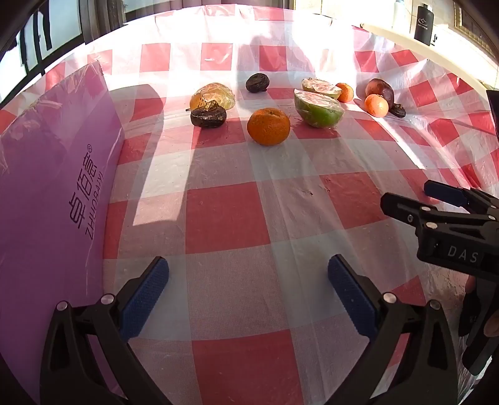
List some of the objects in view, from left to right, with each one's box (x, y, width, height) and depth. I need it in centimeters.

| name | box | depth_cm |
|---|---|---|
| peeled citrus fruit | [189, 83, 46, 27] | 21.8 |
| dark dried fruit | [191, 100, 36, 28] | 19.3 |
| dark dried fruit | [245, 73, 25, 20] | 25.3 |
| peeled citrus fruit | [247, 108, 43, 38] | 16.3 |
| green cut fruit | [294, 89, 50, 39] | 18.0 |
| green cut fruit | [302, 78, 40, 21] | 23.8 |
| brown round fruit | [336, 83, 18, 20] | 25.4 |
| peeled citrus fruit | [365, 94, 24, 24] | 23.0 |
| brown round fruit | [365, 78, 29, 31] | 24.0 |
| dark dried fruit | [389, 103, 17, 15] | 25.8 |

